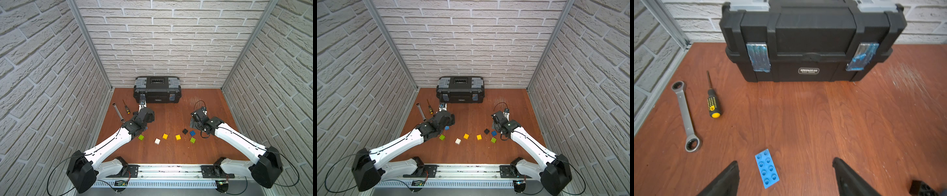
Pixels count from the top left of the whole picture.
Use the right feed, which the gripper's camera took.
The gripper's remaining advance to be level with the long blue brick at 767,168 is 3.2 in.
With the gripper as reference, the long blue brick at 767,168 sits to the left.
